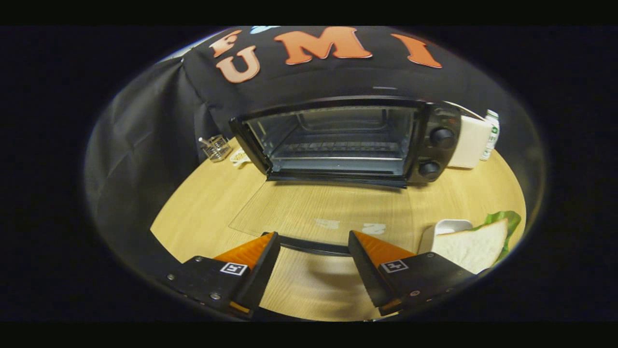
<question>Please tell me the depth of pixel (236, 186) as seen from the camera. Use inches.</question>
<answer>Pixel (236, 186) sits about 16.3 inches away.</answer>
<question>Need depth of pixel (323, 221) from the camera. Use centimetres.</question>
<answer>The depth is 26.8 centimetres.</answer>
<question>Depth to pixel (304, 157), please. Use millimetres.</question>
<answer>It's roughly 342 millimetres from the lens.</answer>
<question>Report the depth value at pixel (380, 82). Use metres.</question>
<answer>0.465 metres, roughly.</answer>
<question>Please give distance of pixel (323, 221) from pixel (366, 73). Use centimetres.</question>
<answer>About 61.9 centimetres.</answer>
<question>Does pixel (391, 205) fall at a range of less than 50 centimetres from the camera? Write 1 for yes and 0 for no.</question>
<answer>1</answer>
